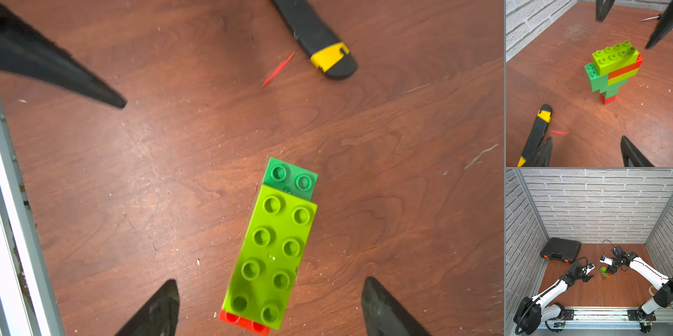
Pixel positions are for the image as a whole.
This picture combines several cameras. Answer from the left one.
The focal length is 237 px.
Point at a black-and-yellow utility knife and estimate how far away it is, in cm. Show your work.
Location: (308, 27)
Edge pixels: (284, 22), (308, 3)
Apparent size = √((308 − 284)² + (22 − 3)²) = 31 px
Actual size ≈ 3.6 cm
Distance = focal length × actual size ÷ apparent size = 237 × 3.6 ÷ 31 = 27.5 cm
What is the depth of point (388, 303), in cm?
8.1
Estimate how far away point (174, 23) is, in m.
0.277
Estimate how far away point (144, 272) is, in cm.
26.6
